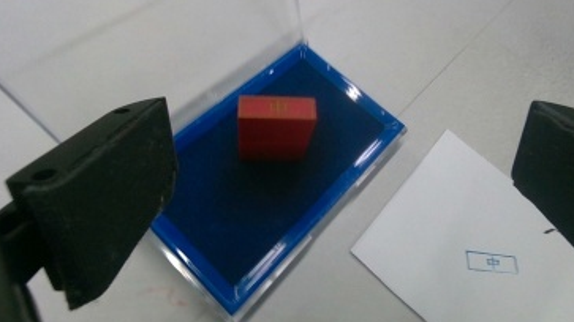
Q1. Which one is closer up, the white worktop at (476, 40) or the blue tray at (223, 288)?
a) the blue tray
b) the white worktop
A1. a

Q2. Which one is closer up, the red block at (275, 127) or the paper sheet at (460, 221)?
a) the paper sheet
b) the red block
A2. b

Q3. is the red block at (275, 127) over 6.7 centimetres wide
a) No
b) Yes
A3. a

